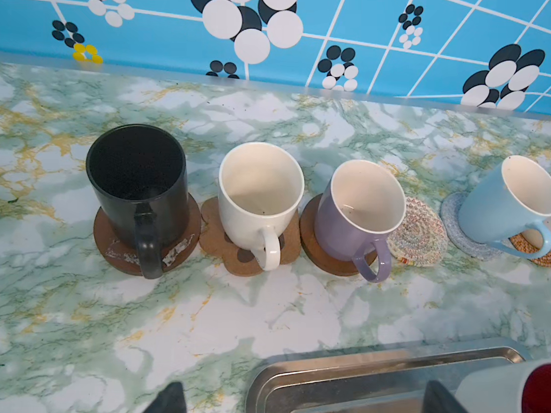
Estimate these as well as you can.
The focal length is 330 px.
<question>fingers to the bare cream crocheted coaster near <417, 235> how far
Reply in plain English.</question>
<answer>15.9 inches, roughly.</answer>
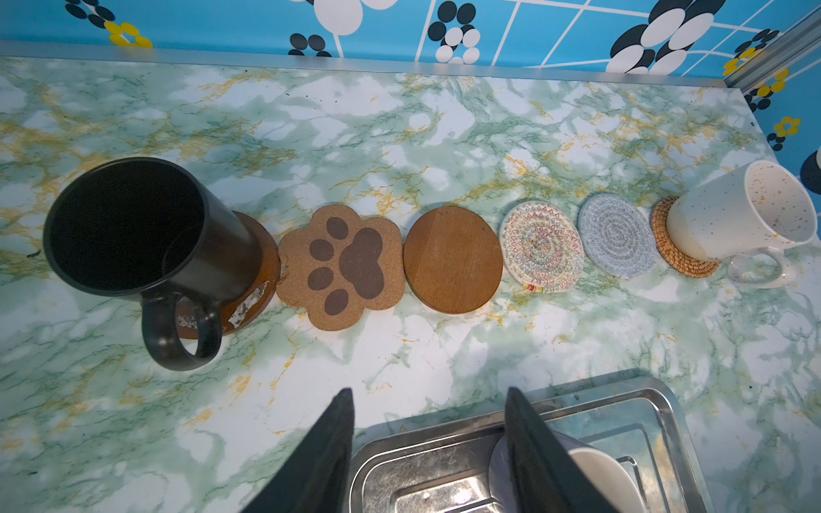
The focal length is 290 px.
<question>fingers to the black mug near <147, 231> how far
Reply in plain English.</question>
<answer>10.0 inches, roughly.</answer>
